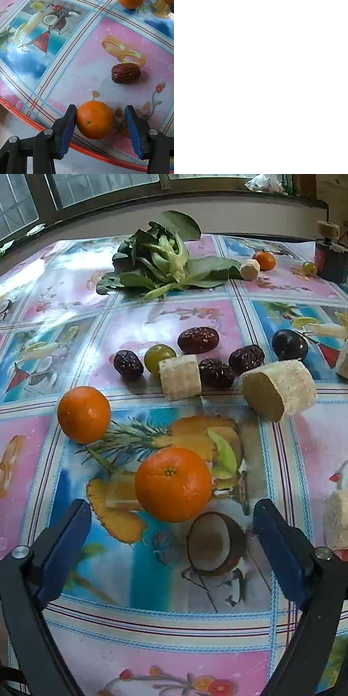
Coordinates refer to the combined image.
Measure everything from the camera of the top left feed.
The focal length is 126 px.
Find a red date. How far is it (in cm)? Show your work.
Location: (125, 73)
Endpoints: (125, 62), (126, 83)
Apparent size = √((126 − 125)² + (83 − 62)²) = 21 px
True size ≈ 1.9 cm
Distance = focal length × true size ÷ apparent size = 126 × 1.9 ÷ 21 = 11.4 cm
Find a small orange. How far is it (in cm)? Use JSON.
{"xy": [94, 119], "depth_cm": 9.3}
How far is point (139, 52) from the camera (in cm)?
13.1
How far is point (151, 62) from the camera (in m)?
0.129
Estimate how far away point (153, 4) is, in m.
0.146
